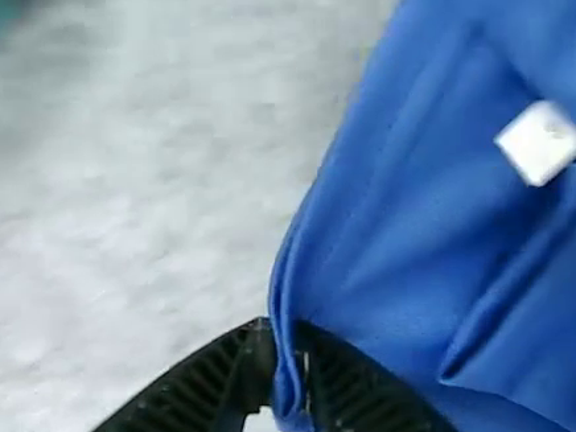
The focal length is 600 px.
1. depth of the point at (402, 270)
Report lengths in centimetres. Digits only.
14.4
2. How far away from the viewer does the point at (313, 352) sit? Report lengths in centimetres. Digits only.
11.9
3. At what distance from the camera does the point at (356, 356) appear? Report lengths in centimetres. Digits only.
11.5
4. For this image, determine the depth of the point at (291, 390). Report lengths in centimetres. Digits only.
11.9
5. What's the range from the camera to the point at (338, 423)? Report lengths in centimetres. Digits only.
9.5
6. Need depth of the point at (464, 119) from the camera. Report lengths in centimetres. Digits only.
14.0
